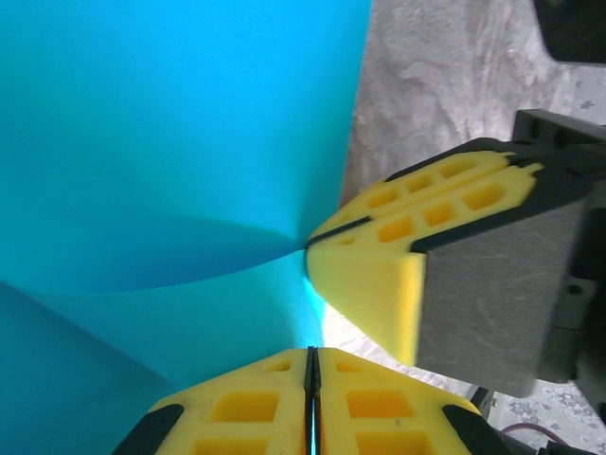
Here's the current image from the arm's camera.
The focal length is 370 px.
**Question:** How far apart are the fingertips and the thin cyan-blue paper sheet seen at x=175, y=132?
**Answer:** The gap is 64 mm.

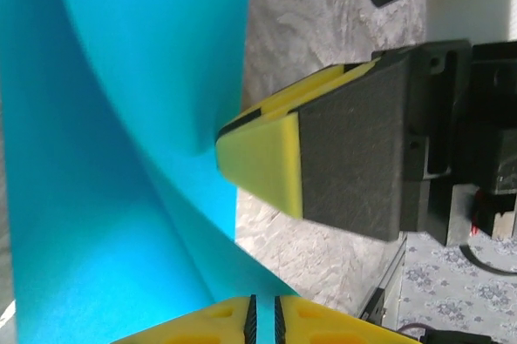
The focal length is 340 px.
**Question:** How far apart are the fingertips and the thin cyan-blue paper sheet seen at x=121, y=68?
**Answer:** The gap is 85 mm.

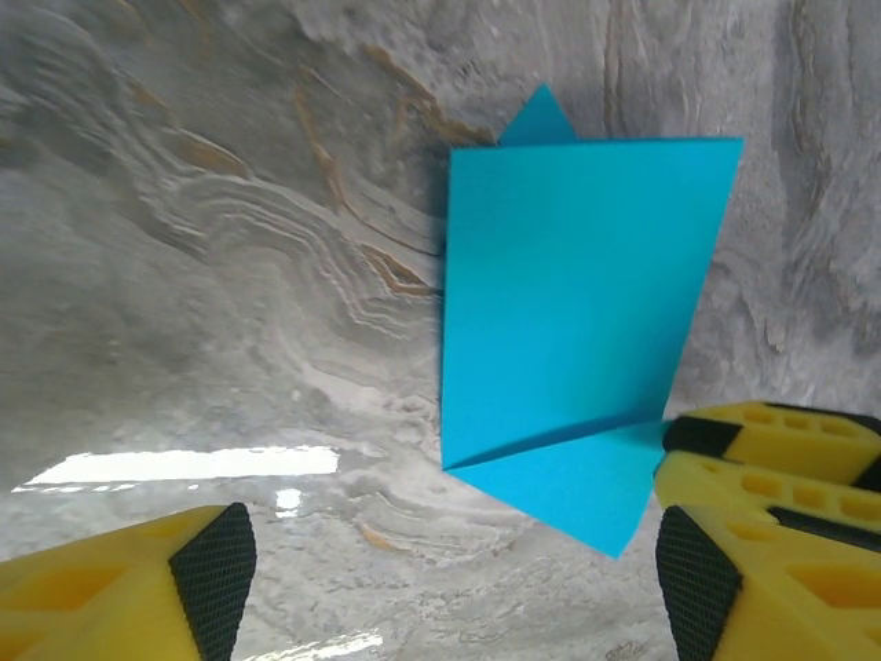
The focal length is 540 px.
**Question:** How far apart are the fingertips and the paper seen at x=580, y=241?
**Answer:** The gap is 94 mm.

